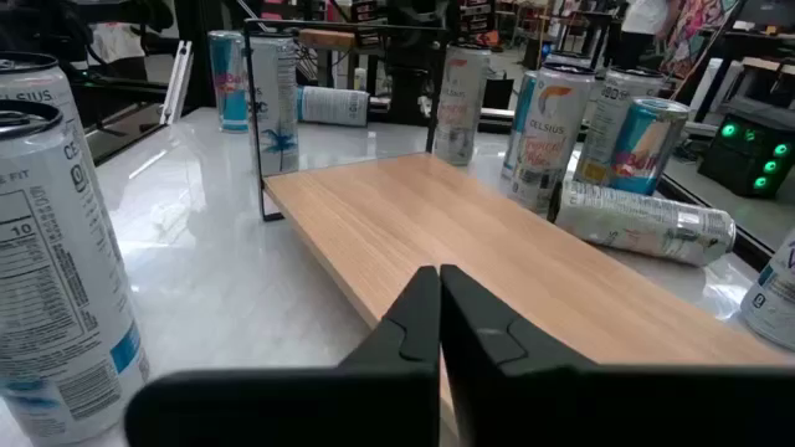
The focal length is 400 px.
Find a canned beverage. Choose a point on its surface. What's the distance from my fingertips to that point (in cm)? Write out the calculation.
Where the fingertips would meet: at (434, 289), depth ≈ 10.9 cm
Canned beverage: at (564, 81), depth ≈ 39.2 cm
Ahead = object depth - fingertip depth = 39.2 - 10.9 = 28.3 cm
Right of the fingertips ≈ 15.6 cm
Down from the fingertips ≈ -15.6 cm
Distance = sqrt(ahead^2 + right^2 + down^2) = sqrt(28.3^2 + 15.6^2 + (-15.6)^2) = 35.9 cm
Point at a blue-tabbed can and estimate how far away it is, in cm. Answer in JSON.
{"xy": [225, 41], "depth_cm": 54.0}
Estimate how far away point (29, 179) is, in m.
0.141
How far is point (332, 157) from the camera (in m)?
0.537
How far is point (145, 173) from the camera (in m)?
0.434
